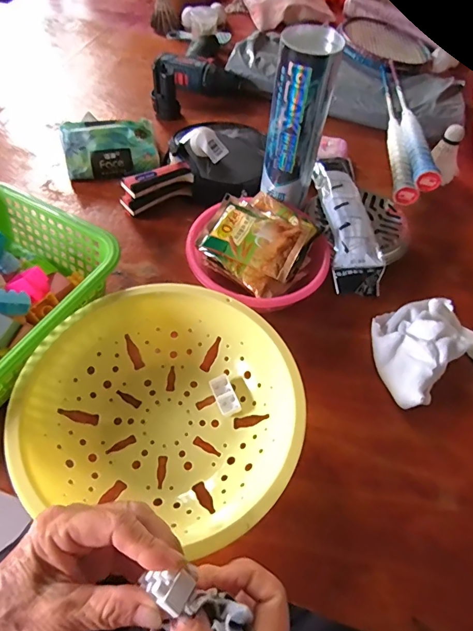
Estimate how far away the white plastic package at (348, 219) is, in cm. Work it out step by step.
Opposite edges: (336, 158), (364, 296)
Physical size ~ 18.2 cm
Size in the image = sqrt((364 - 336)**2 + (296 - 158)**2) = 141 px
Focal length ~ 410 px
Depth = focal length * physical size / size in the image = 410 * 18.2 / 141 = 52.9 cm
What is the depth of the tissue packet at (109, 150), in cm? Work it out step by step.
Opposite edges: (63, 152), (157, 148)
Physical size ~ 14.1 cm
Size in the image = sqrt((157 - 63)**2 + (152 - 148)**2) = 94 px
Depth = focal length * physical size / size in the image = 410 * 14.1 / 94 = 61.5 cm
